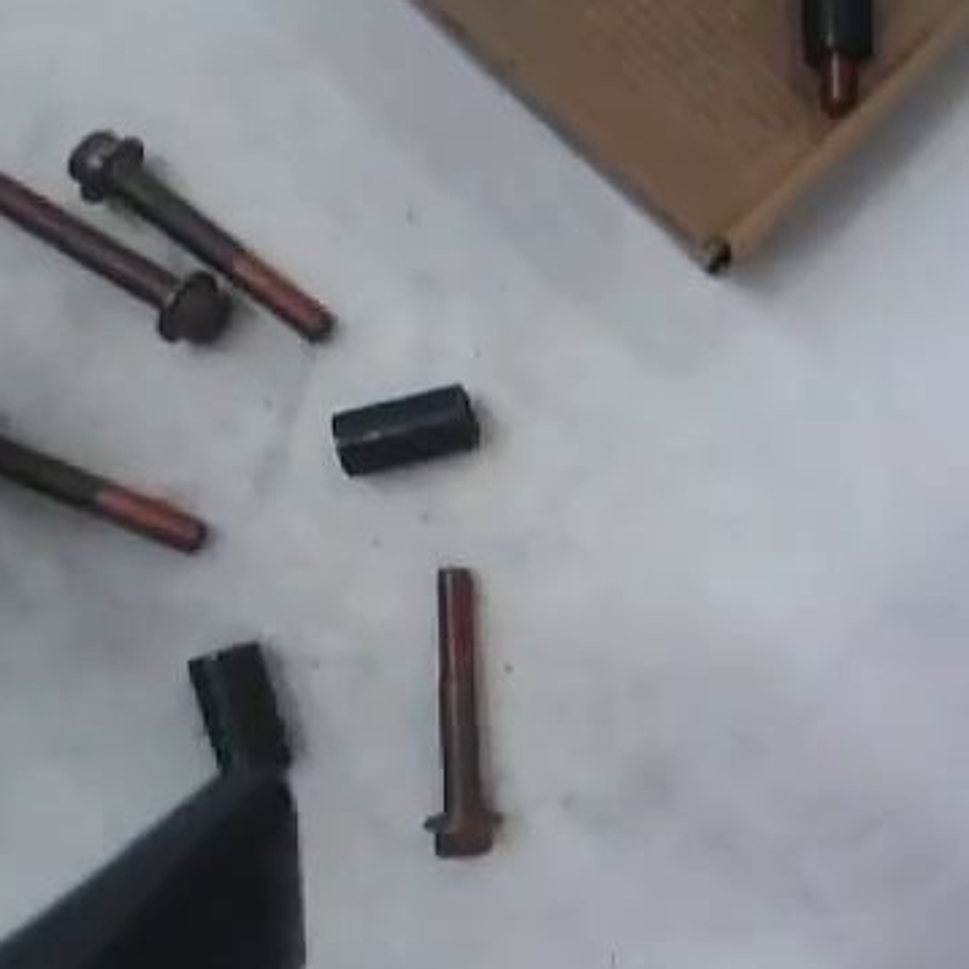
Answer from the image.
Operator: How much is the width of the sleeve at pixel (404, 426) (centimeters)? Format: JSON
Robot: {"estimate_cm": 1.7}
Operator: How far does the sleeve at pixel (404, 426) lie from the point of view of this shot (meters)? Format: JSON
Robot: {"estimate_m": 0.332}
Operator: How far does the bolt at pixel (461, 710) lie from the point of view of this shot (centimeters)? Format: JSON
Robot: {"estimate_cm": 33.6}
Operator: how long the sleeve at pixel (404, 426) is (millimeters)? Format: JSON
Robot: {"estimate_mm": 36}
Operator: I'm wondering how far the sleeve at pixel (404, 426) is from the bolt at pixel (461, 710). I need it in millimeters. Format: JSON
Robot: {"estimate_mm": 73}
